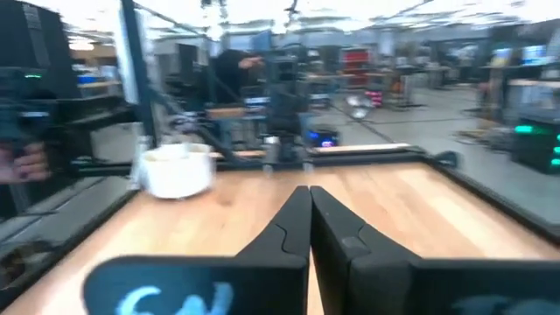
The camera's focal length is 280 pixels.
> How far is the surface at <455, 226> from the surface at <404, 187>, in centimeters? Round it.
16cm
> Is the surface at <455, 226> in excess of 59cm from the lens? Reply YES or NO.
NO
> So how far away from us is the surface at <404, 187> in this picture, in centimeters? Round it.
61cm
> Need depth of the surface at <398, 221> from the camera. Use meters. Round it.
0.48m
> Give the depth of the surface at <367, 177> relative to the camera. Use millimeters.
677mm
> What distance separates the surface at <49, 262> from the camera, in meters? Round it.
0.41m
